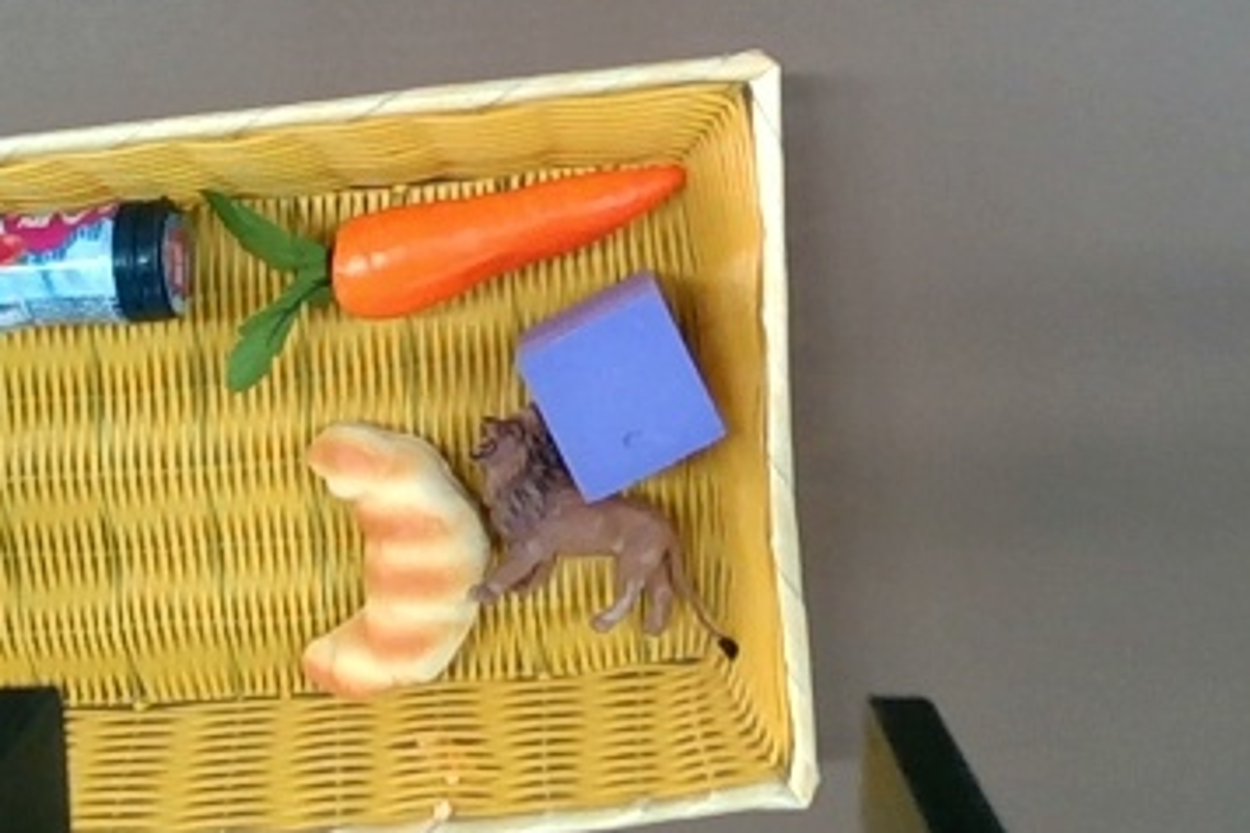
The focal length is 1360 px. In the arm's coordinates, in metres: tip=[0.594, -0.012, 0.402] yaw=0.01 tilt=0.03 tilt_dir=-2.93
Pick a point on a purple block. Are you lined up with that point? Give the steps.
Purple block: at (617, 386)
Spot straight below the gripper: (559, 260)
Offset right in the image ≈ 0.023 m
Offset up in the image ≈ -0.040 m
Image right, in the arm's axes = (cos(yaw), sin(yaw)) = (cos(0.01), sin(0.01)) = (1.000, 0.010)
Image up, in the arm's axes = (-sin(yaw), cos(yaw)) = (-0.010, 1.000)
Move = offset right × image right + offset up × image up = 0.023 × (1.000, 0.010) + (-0.040) × (-0.010, 1.000) = (0.023, -0.040) m
Target = tip + move = (0.594, -0.012) + (0.023, -0.040) = (0.617, -0.052) m
Distance to move = √(0.023² + (-0.040)²) = 0.046 m
Lined up (within 0.02 m)? 0.046 ≥ 0.02, so no
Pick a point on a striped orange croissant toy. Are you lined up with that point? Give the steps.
Striped orange croissant toy: at (400, 638)
Spot straight below the gripper: (559, 260)
Offset right in the image ≈ -0.066 m
Offset up in the image ≈ -0.150 m
Image right, in the arm's axes = (cos(yaw), sin(yaw)) = (cos(0.01), sin(0.01)) = (1.000, 0.010)
Image up, in the arm's axes = (-sin(yaw), cos(yaw)) = (-0.010, 1.000)
Move = offset right × image right + offset up × image up = -0.066 × (1.000, 0.010) + (-0.150) × (-0.010, 1.000) = (-0.065, -0.151) m
Target = tip + move = (0.594, -0.012) + (-0.065, -0.151) = (0.529, -0.163) m
Distance to move = √((-0.065)² + (-0.151)²) = 0.164 m
Lined up (within 0.02 m)? 0.164 ≥ 0.02, so no
